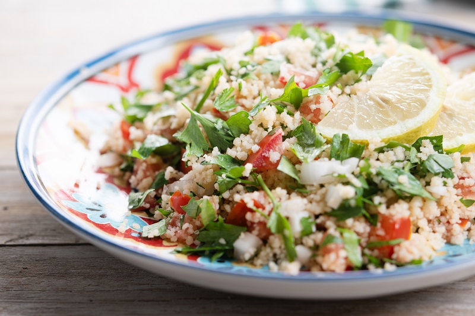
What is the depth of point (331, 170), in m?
0.471
